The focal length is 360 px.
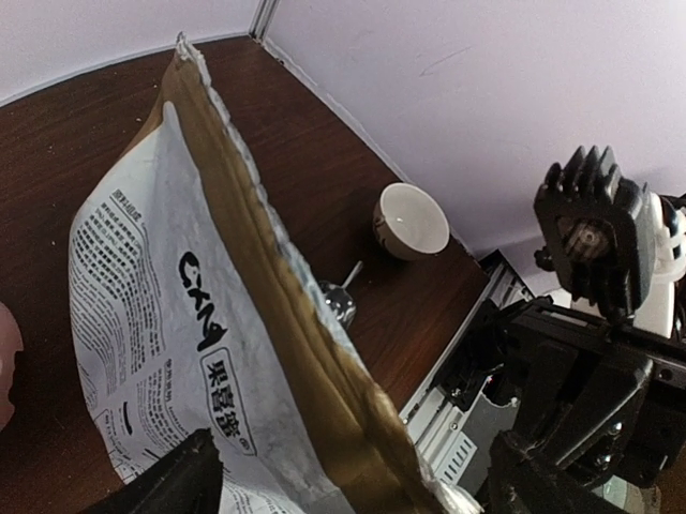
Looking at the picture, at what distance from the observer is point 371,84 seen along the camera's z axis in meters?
0.629

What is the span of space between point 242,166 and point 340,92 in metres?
0.651

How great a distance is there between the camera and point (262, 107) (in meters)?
0.557

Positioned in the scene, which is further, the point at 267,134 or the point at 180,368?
the point at 267,134

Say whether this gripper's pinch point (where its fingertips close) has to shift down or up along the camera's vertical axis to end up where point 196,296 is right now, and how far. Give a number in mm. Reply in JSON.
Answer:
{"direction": "up", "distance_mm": 41}

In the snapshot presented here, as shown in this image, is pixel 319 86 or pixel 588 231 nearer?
pixel 588 231

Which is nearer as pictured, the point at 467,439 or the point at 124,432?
the point at 124,432

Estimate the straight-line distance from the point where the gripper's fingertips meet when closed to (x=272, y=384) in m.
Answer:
0.036

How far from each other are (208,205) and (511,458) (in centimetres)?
13.0

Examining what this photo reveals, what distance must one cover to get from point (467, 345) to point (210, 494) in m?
0.470

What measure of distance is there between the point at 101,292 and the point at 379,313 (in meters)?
0.354

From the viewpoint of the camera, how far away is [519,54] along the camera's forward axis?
44.9 cm

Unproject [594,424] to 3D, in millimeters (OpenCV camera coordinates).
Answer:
(85, 55, 99)

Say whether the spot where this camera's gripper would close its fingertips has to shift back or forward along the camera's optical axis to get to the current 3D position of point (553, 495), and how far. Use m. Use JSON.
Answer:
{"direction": "back", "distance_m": 0.035}

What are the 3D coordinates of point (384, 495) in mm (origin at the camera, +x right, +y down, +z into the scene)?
(10, 71, 98)

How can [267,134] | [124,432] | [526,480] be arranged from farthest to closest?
[267,134]
[124,432]
[526,480]

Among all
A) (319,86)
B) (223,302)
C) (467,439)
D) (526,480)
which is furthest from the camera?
(319,86)

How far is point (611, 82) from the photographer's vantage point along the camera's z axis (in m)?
0.388

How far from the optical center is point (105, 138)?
398mm

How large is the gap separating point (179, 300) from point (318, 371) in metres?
0.077

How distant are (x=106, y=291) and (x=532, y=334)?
0.720ft

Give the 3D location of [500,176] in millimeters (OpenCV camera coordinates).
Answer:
(257, -159, 580)

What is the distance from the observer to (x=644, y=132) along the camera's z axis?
39.2 cm

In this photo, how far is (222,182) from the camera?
0.120 meters

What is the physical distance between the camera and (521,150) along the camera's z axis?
0.534 m

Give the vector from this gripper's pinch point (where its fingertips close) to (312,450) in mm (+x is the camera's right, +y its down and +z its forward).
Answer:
(-14, 6, 13)

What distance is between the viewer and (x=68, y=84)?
1.313ft
